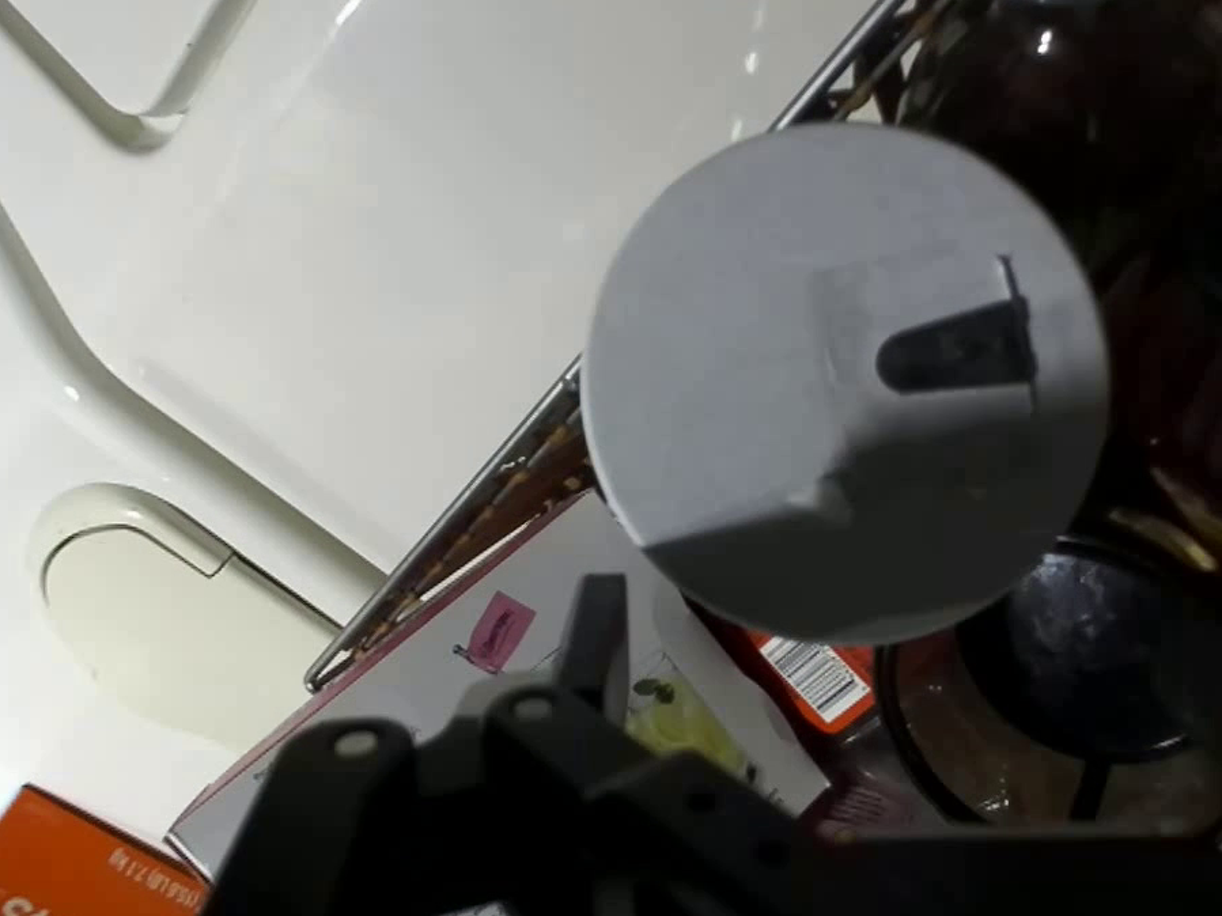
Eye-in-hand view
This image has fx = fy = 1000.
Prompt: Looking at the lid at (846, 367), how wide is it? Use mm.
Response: 83 mm

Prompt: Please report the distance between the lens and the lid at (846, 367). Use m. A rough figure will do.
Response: 0.16 m

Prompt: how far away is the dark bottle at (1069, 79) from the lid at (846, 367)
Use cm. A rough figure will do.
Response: 7 cm

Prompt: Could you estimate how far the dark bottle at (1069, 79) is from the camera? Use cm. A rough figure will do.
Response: 17 cm

